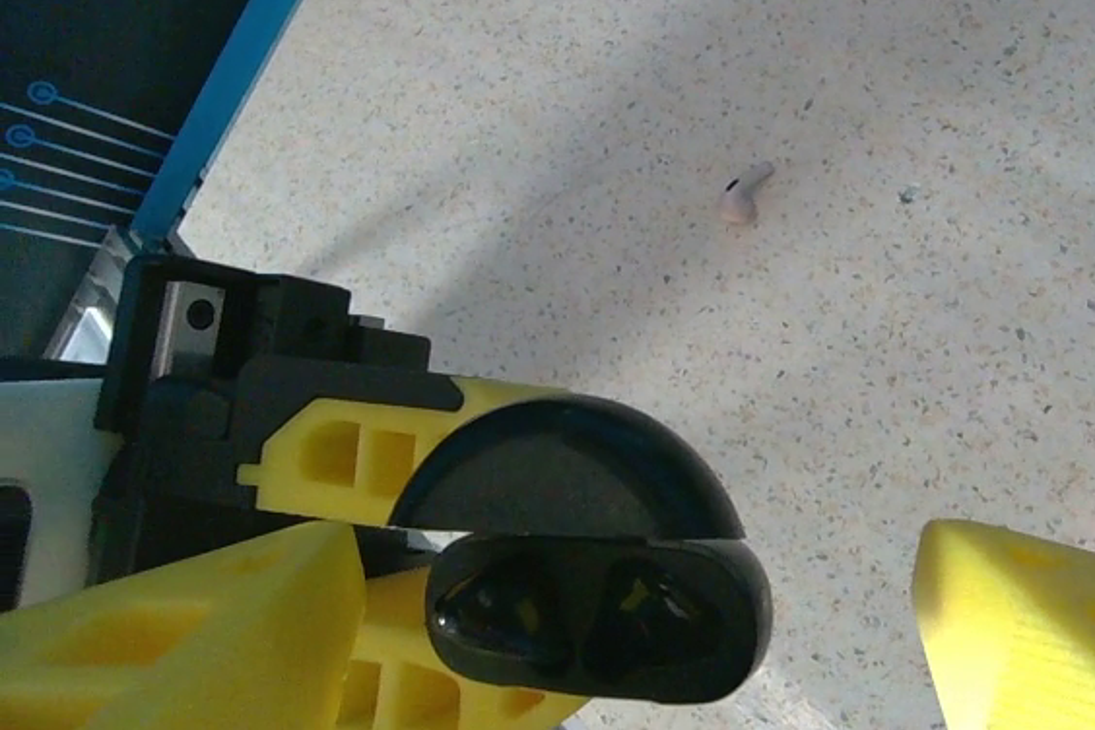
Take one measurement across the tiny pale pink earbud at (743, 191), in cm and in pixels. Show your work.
Real span ≈ 2.9 cm
Edges: (731, 222), (755, 165)
Span in the image = √((755 − 731)² + (222 − 165)²) = 62 px
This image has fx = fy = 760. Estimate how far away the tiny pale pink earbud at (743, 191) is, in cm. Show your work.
Depth = focal length × real span / span in the image = 760 × 2.9 / 62 = 35.5 cm
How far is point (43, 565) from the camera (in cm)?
12.6
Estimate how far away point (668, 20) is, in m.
0.400
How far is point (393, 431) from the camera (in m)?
0.123
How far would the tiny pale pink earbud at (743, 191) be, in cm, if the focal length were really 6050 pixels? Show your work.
Depth = focal length × real span / span in the image = 6050 × 2.9 / 62 = 283.0 cm
